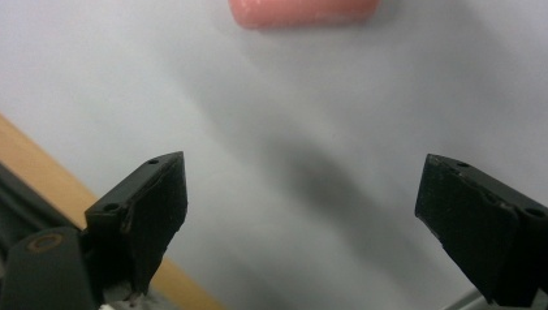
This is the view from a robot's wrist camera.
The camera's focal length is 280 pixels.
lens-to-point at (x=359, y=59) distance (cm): 11.9
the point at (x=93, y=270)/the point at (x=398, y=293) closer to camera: point at (x=93, y=270)
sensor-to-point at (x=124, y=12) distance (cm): 12.5
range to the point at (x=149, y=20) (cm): 12.5
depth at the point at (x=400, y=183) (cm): 13.0
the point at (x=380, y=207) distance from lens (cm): 13.4
